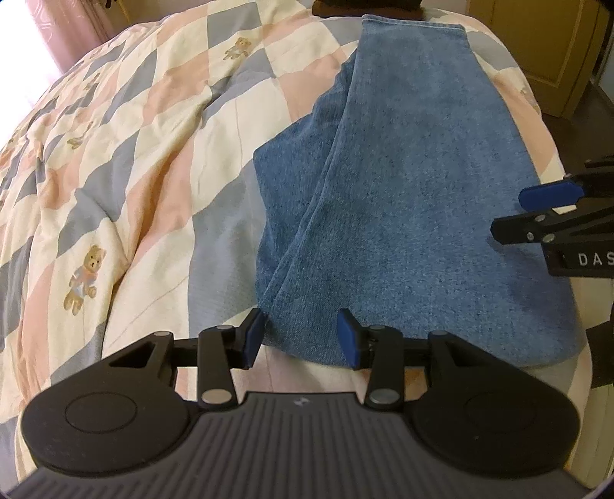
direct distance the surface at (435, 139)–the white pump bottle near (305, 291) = not in the image
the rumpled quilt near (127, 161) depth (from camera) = 33 cm
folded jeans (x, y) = (415, 214)
